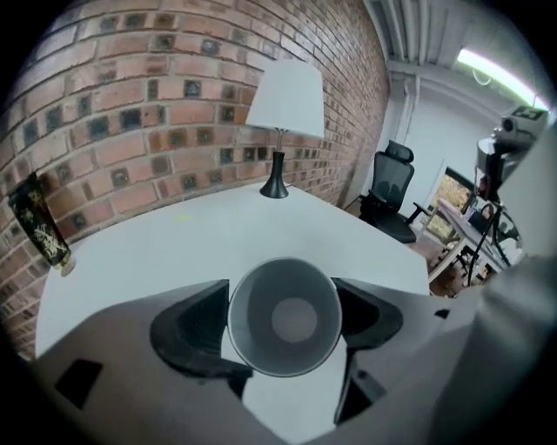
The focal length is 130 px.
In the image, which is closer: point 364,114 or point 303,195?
point 303,195

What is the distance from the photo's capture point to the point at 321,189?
96.8 cm

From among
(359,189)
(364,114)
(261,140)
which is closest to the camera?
(261,140)

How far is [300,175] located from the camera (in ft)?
2.23

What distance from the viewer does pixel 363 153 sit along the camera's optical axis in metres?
1.44

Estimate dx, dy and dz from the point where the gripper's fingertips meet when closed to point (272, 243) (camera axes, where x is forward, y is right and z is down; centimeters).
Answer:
(13.6, -2.1, -0.7)

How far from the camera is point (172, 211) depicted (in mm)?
278

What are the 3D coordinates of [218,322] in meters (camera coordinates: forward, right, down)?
(0.072, -0.043, 0.072)

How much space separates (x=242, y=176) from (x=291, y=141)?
0.27m

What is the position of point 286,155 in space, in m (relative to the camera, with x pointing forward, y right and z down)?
(0.532, 0.031, -0.277)

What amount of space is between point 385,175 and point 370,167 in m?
1.51

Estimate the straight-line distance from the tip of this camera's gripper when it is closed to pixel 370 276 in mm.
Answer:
191

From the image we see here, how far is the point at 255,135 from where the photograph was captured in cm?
38.4

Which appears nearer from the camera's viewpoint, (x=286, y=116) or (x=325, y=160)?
(x=286, y=116)

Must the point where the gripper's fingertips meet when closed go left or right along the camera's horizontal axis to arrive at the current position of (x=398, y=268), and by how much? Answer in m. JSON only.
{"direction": "right", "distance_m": 0.253}

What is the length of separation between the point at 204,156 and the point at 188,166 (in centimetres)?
5.2

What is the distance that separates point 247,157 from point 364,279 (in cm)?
45.8

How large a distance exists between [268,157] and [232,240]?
364 mm

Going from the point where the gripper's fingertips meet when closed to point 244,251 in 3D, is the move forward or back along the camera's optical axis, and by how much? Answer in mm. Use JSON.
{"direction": "forward", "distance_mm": 110}

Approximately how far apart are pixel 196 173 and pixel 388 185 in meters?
1.61

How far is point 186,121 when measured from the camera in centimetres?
23.0

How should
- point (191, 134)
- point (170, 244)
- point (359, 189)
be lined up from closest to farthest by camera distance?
1. point (170, 244)
2. point (191, 134)
3. point (359, 189)

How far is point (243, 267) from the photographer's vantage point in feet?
0.64

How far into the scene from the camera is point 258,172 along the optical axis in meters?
0.47

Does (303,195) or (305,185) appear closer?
(303,195)

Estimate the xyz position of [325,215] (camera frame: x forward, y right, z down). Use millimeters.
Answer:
(360, 129, -12)

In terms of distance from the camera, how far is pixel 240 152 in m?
0.38
